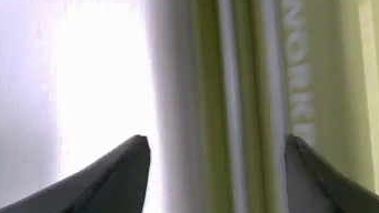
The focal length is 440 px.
Question: How far across, left or right, is the silver drawer handles at column 235, row 104 from the jaws?
Answer: Right by 0.006 meters.

Question: How far forward is the silver drawer handles at column 235, row 104, measured from the fingertips along where the gripper points?
Answer: 0.123 meters.

